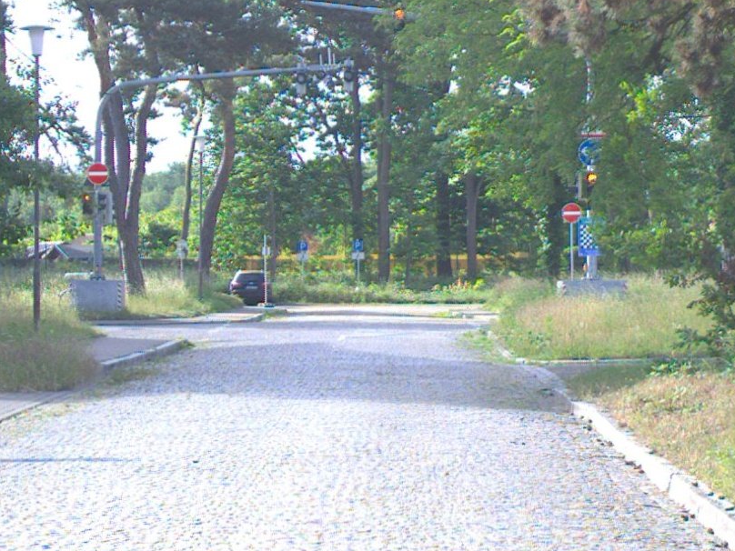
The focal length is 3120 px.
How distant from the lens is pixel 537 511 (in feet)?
65.8

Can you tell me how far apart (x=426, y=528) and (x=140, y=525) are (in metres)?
1.69

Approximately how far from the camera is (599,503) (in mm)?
20975

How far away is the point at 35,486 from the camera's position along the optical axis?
72.6 feet

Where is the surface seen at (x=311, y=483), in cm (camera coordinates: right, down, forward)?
(-39, 145, 2185)

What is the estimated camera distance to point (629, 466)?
986 inches

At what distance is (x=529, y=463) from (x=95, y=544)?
802 cm

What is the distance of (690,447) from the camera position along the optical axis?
964 inches

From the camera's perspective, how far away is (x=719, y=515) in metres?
20.2

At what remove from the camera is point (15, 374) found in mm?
39960

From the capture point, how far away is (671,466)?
79.6 ft

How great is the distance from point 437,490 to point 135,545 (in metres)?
4.78

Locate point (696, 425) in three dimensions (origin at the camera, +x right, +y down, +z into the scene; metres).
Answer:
(2.88, 1.31, 27.29)

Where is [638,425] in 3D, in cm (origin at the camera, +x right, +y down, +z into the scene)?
(251, 138, 2891)

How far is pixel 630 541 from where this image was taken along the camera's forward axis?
1799 cm
